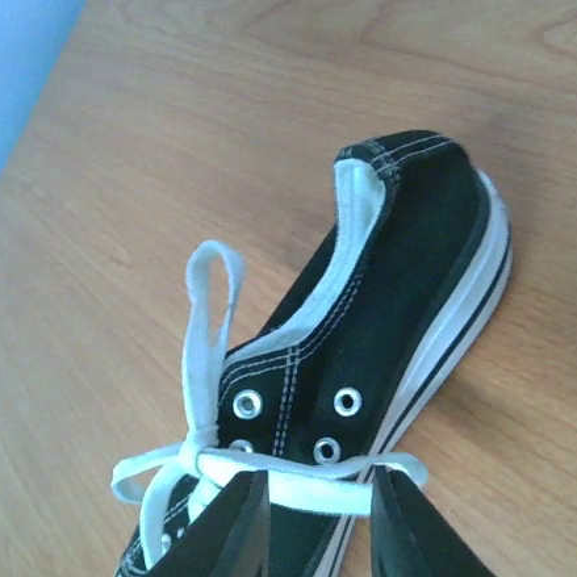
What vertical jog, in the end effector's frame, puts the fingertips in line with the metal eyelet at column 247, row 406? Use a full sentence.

In the gripper's frame, the vertical correction needed to align with the metal eyelet at column 247, row 406 is 1.2 inches down.

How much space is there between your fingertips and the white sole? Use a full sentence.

Distance from the claw tips to the white sole is estimated at 3.6 inches.

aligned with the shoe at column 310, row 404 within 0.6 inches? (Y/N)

N.

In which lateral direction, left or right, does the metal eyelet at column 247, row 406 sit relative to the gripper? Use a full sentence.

The metal eyelet at column 247, row 406 lies to the gripper's left.

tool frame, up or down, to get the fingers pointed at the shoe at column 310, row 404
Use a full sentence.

For pointing at the shoe at column 310, row 404, the required vertical shift in the gripper's own frame is down.

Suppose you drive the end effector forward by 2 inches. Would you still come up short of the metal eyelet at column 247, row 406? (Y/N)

Y.

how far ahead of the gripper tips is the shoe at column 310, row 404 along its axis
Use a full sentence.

The remaining forward travel before the fingers are even with the shoe at column 310, row 404 is 2.7 inches.

